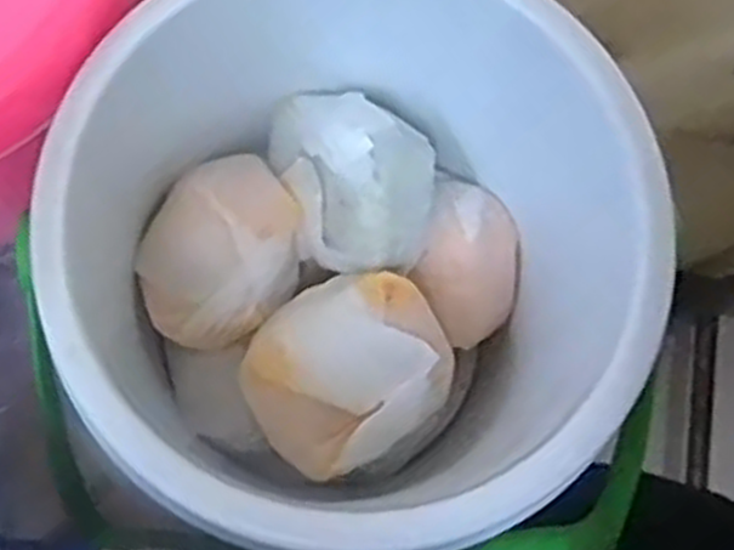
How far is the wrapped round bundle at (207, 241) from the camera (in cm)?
44.6
